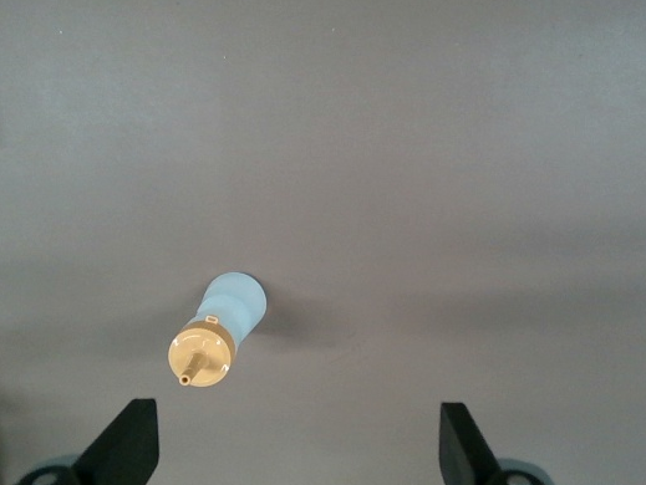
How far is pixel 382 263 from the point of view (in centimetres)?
54.9

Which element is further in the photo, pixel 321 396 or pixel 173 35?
pixel 321 396

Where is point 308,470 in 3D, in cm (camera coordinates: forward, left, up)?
(60.4, 1.8, -28.6)

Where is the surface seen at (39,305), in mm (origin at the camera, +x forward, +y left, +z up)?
(576, 337, -75)

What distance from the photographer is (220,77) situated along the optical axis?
0.518 metres

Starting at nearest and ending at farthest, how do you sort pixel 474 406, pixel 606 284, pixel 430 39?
1. pixel 430 39
2. pixel 606 284
3. pixel 474 406

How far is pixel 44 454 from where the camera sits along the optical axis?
2.015 feet

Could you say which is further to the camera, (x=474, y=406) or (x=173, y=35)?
(x=474, y=406)

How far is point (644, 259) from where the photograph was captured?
53.6cm

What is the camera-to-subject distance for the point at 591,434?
580mm

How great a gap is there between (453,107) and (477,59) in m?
0.055

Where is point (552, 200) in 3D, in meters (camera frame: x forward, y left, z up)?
(0.528, -0.255, 0.047)

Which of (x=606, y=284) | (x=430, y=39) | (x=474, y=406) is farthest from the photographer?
(x=474, y=406)

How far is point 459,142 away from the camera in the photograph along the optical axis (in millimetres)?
520

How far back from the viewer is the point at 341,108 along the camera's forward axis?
20.42 inches

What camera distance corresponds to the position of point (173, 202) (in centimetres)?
54.6

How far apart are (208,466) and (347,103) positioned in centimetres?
47.3

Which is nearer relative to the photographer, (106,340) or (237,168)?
(237,168)

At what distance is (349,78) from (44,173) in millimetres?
358

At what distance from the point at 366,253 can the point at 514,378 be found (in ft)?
0.773

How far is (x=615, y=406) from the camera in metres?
0.571

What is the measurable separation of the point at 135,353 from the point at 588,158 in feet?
1.862

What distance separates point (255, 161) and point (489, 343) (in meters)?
0.343
